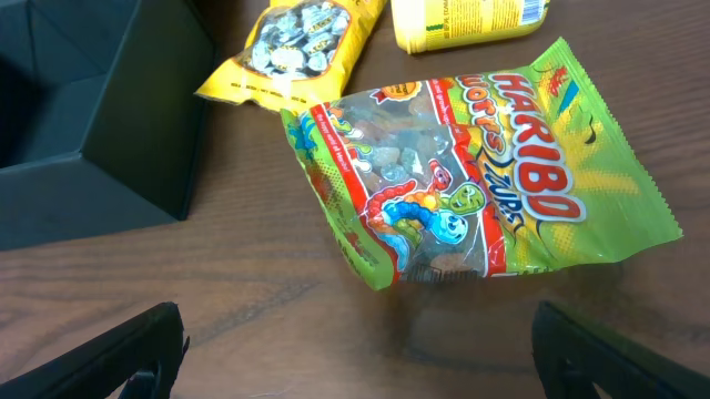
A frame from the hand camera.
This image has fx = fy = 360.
Operator: If I'm looking through this camera, how far away is the green packet in mm? Tell me briefly.
Robot: Roughly 176 millimeters.
Operator: Which horizontal and vertical shift centers the end effector on the green packet in mm? Answer in a sentence.
Robot: 62 millimeters right and 7 millimeters up should do it.
